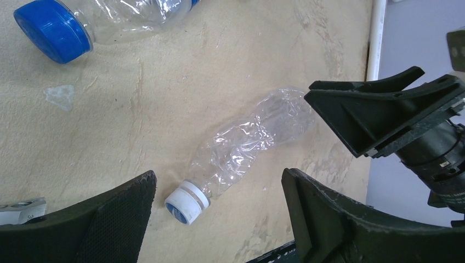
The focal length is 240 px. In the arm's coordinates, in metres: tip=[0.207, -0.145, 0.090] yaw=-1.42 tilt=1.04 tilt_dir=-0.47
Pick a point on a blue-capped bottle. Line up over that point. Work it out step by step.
Blue-capped bottle: pixel (53, 30)
Where the gripper would land: (157, 156)
Error right in the image ~ -0.080 m
Error up in the image ~ 0.076 m
Image right, in the arm's axes = (cos(yaw), sin(yaw)) = (cos(-1.42), sin(-1.42)) = (0.150, -0.989)
Image up, in the arm's axes = (-sin(yaw), cos(yaw)) = (0.989, 0.150)
Move = error right * image right + error up * image up = -0.080 * (0.150, -0.989) + 0.076 * (0.989, 0.150) = (0.063, 0.091) m
Goal = tip + move = (0.207, -0.145) + (0.063, 0.091) = (0.270, -0.054) m
Length of the move = sqrt(0.063**2 + 0.091**2) = 0.111 m
Lined up before the move (within 0.02 m)? 0.111 >= 0.02, so no
